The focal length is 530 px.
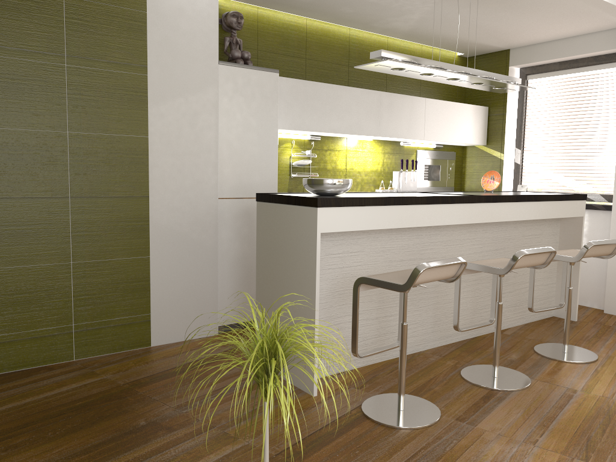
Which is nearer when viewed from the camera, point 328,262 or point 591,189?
point 328,262

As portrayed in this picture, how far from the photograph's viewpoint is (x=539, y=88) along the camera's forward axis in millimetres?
5813

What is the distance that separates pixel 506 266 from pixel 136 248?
7.95 ft

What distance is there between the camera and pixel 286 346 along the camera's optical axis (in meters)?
1.63

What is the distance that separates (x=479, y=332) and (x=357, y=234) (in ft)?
5.18

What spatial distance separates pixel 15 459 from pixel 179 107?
242 centimetres

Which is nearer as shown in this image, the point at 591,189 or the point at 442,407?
the point at 442,407

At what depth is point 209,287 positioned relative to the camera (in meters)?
4.08

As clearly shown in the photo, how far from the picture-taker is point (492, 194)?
416 centimetres

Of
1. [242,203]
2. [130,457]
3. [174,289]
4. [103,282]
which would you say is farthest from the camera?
[242,203]

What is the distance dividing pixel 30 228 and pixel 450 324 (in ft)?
9.77

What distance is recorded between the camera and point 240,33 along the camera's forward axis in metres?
4.54

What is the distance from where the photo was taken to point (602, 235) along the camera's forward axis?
17.0ft

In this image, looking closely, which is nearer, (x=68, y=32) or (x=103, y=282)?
(x=68, y=32)

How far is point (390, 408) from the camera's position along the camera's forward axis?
114 inches

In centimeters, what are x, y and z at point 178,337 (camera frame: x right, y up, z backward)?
(-97, -79, -397)

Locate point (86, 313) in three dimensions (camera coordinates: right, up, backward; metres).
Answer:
(-1.48, -0.55, -3.56)

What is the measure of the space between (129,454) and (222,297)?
1845 millimetres

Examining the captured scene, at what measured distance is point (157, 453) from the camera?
2.40m

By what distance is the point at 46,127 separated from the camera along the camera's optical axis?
10.9ft

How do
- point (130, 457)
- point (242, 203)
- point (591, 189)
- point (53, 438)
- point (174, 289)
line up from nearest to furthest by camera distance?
point (130, 457) → point (53, 438) → point (174, 289) → point (242, 203) → point (591, 189)

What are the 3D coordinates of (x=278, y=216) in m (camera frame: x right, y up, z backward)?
(-0.18, 0.09, -3.25)

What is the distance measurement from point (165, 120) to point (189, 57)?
0.49 metres
